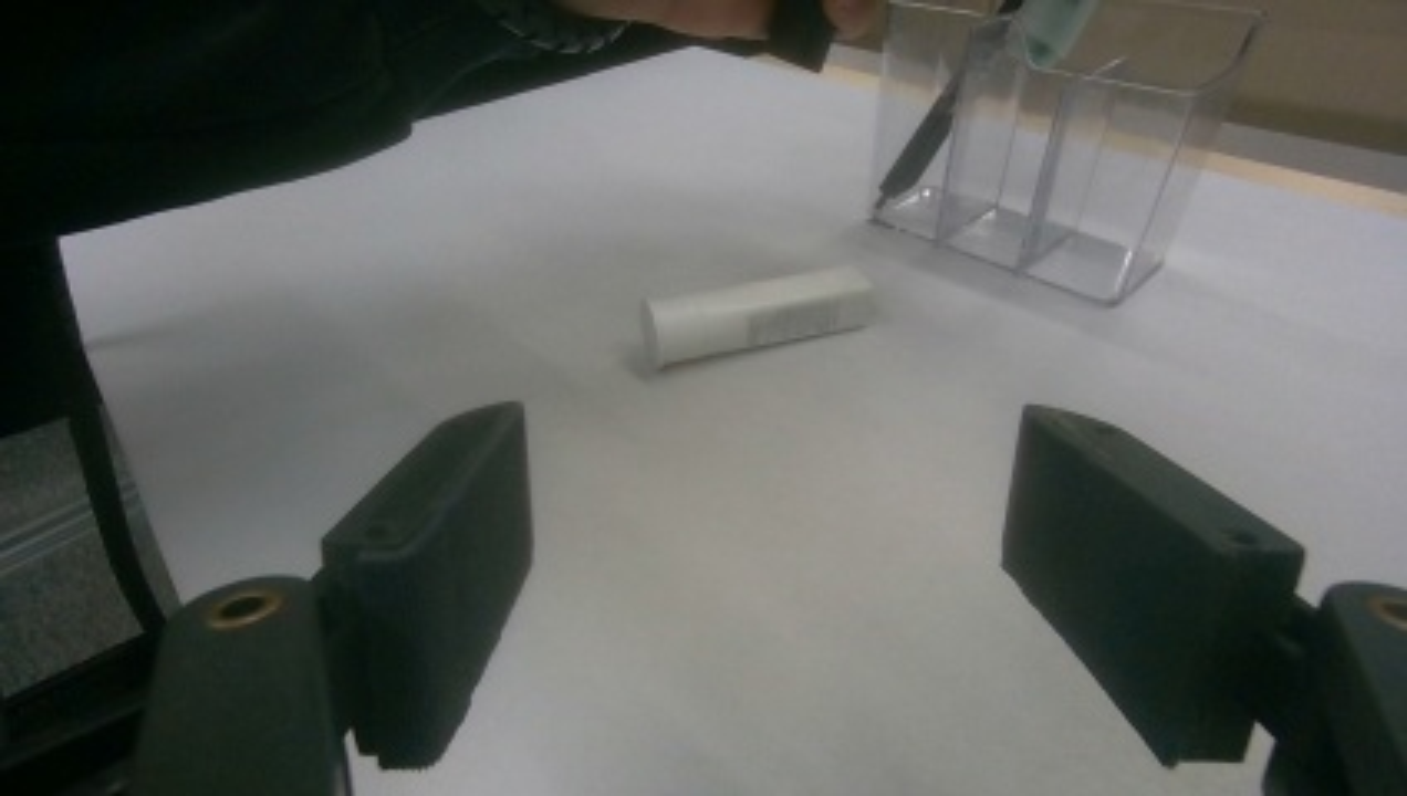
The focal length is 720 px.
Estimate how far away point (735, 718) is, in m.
0.168
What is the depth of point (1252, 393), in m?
0.251
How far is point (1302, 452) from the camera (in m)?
0.228
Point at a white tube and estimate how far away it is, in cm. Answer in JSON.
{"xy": [778, 310], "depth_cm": 27.2}
